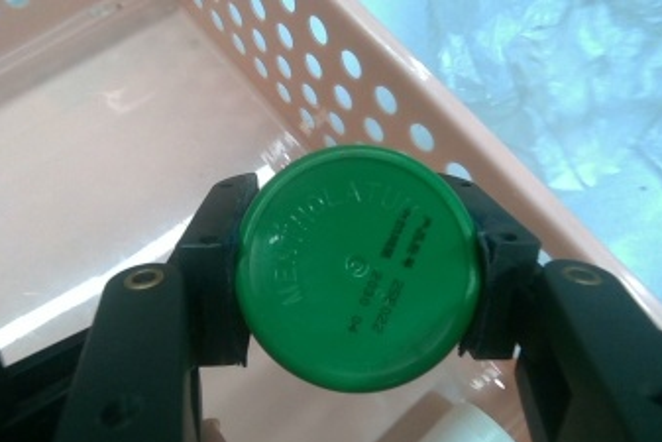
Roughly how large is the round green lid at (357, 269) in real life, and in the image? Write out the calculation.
Physical span ~ 4.4 cm
Endpoints: (357, 146), (357, 389)
Span in pixels = 389 - 146 = 243 px
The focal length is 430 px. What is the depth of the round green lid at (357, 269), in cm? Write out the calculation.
Depth = focal length * physical span / span in pixels = 430 * 4.4 / 243 = 7.8 cm
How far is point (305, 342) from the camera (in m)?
0.077
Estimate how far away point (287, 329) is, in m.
0.077
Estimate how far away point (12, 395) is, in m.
0.063
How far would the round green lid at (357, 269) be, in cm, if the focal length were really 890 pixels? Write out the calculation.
Depth = focal length * physical span / span in pixels = 890 * 4.4 / 243 = 16.1 cm
